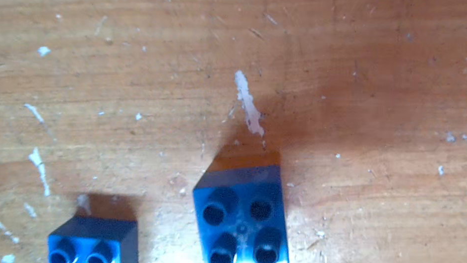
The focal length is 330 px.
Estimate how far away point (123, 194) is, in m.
0.159
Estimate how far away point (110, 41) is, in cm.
14.3
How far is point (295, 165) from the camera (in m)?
0.154
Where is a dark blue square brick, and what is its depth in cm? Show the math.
Position in the image: (238, 197)
Edge pixels: (197, 223), (284, 215)
Size in the image = √((284 − 197)² + (223 − 215)²) = 87 px
True size ≈ 3.1 cm
Distance = focal length × true size / size in the image = 330 × 3.1 / 87 = 11.8 cm
